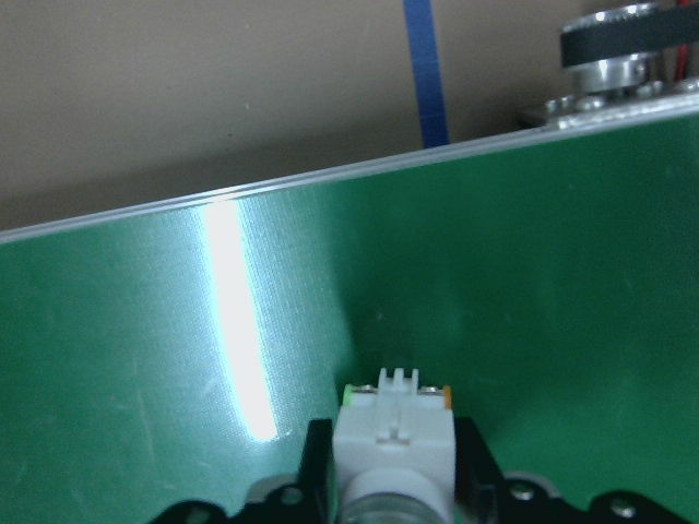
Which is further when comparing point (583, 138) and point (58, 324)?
point (58, 324)

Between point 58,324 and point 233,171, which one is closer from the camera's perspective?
point 58,324

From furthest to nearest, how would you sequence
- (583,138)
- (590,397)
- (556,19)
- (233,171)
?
(233,171)
(556,19)
(590,397)
(583,138)

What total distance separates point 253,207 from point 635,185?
10.3 centimetres

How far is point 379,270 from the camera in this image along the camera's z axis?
14.9 centimetres

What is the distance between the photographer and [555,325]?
14.7 cm

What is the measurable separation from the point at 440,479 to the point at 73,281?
0.128 meters

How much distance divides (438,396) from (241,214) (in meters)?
0.078

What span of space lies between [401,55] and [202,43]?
0.078 m

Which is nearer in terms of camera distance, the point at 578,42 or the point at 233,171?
the point at 578,42

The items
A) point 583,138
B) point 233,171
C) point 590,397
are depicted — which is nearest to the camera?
point 583,138

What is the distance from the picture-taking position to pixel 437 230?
14.3 centimetres

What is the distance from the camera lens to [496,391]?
156 mm

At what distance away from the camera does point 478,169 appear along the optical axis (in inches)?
5.34

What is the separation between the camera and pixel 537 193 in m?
0.136

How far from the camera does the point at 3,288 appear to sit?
0.555 ft

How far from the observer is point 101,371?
173 mm

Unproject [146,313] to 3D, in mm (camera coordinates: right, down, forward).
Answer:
(-66, 17, 162)

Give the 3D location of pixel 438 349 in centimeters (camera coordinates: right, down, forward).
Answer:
(2.6, 2.7, 15.4)

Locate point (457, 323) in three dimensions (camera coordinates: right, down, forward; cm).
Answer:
(3.1, 1.9, 15.1)

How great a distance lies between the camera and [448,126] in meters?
0.197

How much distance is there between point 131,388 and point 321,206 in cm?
9.4

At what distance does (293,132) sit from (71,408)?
13.2 centimetres
